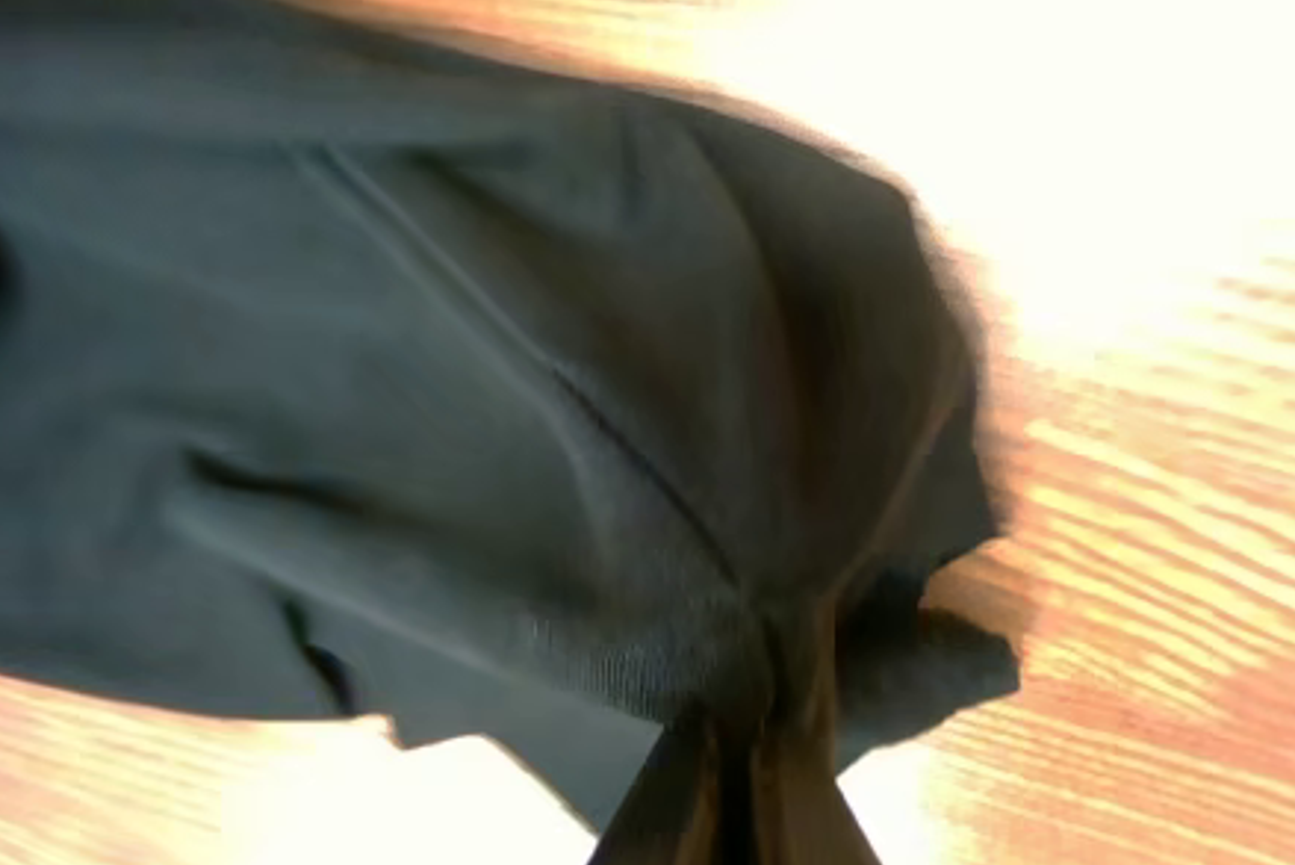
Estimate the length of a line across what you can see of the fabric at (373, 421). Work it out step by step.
Physical span ≈ 23.8 cm
Edge pixels: (301, 716), (465, 54)
Span in the image = √((465 - 301)² + (716 - 54)²) = 682 px
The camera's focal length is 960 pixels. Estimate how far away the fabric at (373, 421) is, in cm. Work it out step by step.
Distance from the camera = focal length × physical span / span in the image = 960 × 23.8 / 682 = 33.5 cm
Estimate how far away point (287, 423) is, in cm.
32.6
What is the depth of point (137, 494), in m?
0.34
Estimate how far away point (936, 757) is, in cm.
30.8
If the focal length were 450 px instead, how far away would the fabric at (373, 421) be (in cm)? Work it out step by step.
Distance from the camera = focal length × physical span / span in the image = 450 × 23.8 / 682 = 15.7 cm
